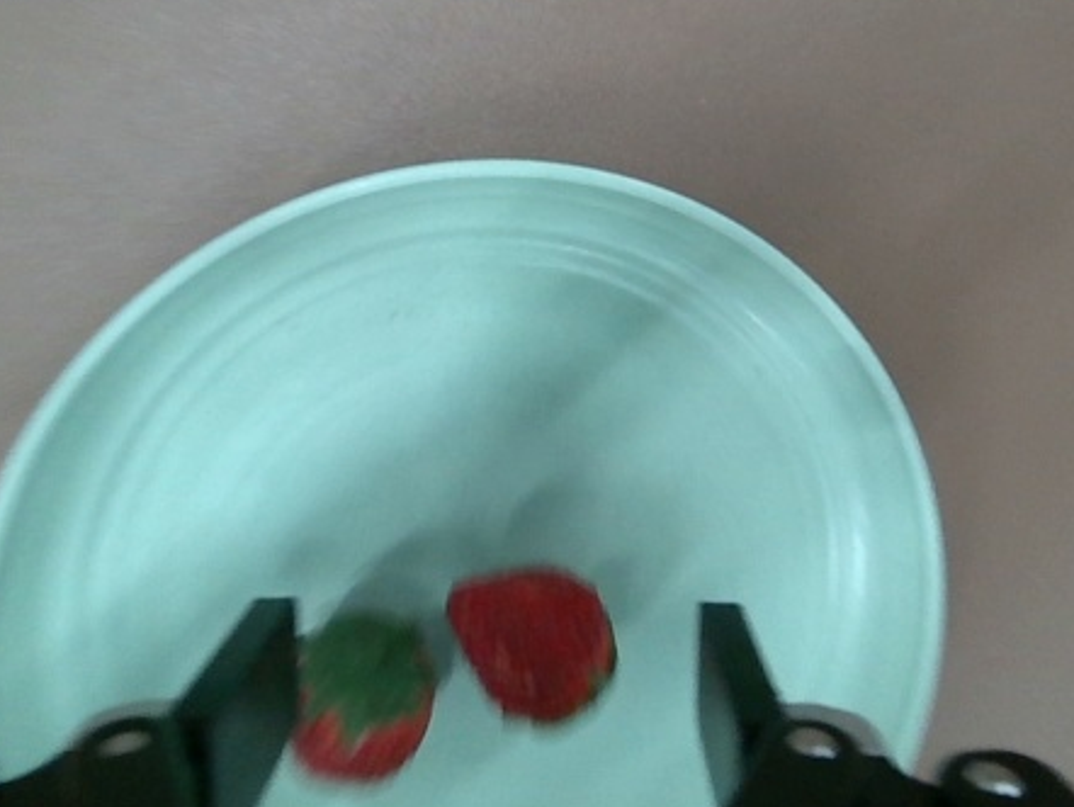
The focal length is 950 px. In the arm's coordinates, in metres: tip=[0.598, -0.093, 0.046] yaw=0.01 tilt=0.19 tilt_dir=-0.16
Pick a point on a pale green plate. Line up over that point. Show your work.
Pale green plate: at (433, 373)
Going straight down, the gripper lands at: (480, 572)
Error right in the image ≈ -0.007 m
Error up in the image ≈ 0.038 m
Image right, in the arm's axes = (cos(yaw), sin(yaw)) = (cos(0.01), sin(0.01)) = (1.000, 0.010)
Image up, in the arm's axes = (-sin(yaw), cos(yaw)) = (-0.010, 1.000)
Move = error right × image right + error up × image up = -0.007 × (1.000, 0.010) + 0.038 × (-0.010, 1.000) = (-0.007, 0.038) m
Goal = tip + move = (0.598, -0.093) + (-0.007, 0.038) = (0.591, -0.055) m
Length of the move = √((-0.007)² + 0.038²) = 0.039 m
Already lined up (within 0.02 m)? 0.039 ≥ 0.02, so no
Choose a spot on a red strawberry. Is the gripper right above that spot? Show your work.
Red strawberry: at (535, 633)
Going straight down, the gripper lands at: (480, 572)
Error right in the image ≈ 0.010 m
Error up in the image ≈ -0.008 m
Image right, in the arm's axes = (cos(yaw), sin(yaw)) = (cos(0.01), sin(0.01)) = (1.000, 0.010)
Image up, in the arm's axes = (-sin(yaw), cos(yaw)) = (-0.010, 1.000)
Move = error right × image right + error up × image up = 0.010 × (1.000, 0.010) + (-0.008) × (-0.010, 1.000) = (0.010, -0.008) m
Goal = tip + move = (0.598, -0.093) + (0.010, -0.008) = (0.608, -0.101) m
Length of the move = √(0.010² + (-0.008)²) = 0.013 m
Lined up (within 0.02 m)? 0.013 < 0.02, so yes
